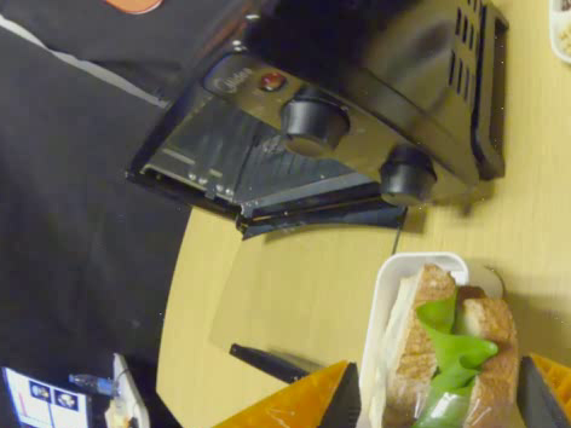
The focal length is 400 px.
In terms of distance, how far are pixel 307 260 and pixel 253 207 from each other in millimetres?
122

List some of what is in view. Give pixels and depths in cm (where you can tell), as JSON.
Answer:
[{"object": "sandwich", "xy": [451, 380], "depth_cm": 10.2}, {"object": "oven", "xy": [380, 46], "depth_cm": 19.1}, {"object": "small white tray", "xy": [386, 295]}]

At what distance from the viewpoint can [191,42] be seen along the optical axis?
87.0 centimetres

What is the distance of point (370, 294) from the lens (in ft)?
1.028

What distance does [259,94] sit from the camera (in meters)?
0.187

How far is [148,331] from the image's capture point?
52.35 inches

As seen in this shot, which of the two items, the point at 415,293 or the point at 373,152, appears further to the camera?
the point at 373,152

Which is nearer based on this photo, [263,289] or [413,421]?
[413,421]

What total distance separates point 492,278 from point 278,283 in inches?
11.19

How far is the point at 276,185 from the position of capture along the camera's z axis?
450 mm

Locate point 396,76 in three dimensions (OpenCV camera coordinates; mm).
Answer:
(55, -84, 193)

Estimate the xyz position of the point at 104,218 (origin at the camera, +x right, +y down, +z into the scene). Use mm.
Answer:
(-624, 17, 1219)

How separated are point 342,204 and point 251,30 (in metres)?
0.211

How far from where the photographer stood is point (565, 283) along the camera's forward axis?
17.7 centimetres

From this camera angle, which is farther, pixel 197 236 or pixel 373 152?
pixel 197 236

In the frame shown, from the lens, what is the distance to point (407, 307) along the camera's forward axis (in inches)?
5.47

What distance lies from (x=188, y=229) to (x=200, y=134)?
570mm

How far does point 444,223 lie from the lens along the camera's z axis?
0.274m
